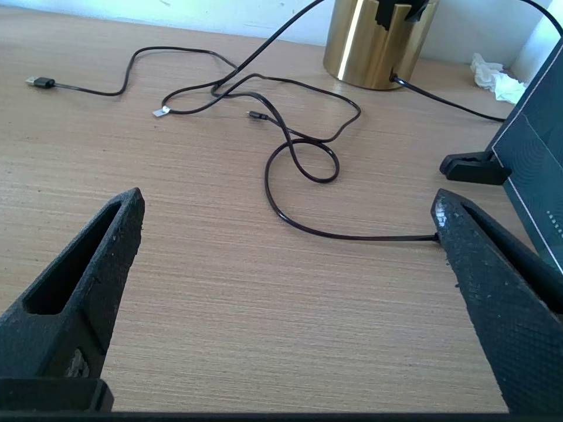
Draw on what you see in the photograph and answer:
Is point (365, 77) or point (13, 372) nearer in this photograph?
point (13, 372)

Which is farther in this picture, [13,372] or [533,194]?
[533,194]

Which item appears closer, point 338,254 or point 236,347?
point 236,347

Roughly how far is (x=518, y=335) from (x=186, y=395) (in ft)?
0.668

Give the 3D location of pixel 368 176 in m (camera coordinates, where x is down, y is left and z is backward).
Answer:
(-0.035, -0.088, -0.399)

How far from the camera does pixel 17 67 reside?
0.450m

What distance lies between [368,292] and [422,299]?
1.72 inches

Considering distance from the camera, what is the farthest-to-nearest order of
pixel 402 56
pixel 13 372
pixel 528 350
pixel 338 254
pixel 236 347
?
pixel 402 56 > pixel 338 254 > pixel 236 347 > pixel 528 350 > pixel 13 372

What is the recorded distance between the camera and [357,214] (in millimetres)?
363

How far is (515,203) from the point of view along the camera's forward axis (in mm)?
397

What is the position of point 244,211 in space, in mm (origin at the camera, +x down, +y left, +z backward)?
(0, 34, -345)

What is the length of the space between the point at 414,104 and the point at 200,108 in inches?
10.90

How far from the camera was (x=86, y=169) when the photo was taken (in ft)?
1.153

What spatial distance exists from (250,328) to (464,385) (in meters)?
0.151

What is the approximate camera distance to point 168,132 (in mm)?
405

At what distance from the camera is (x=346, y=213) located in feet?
1.188

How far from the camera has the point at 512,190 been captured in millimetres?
405

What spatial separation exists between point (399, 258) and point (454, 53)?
42.6cm

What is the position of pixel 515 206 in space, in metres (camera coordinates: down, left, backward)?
(-0.004, -0.235, -0.397)

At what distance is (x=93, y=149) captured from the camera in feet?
1.215

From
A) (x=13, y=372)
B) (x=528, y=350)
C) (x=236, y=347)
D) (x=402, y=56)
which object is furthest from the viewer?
(x=402, y=56)

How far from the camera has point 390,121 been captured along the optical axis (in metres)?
0.473

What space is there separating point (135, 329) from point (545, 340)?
0.242 meters
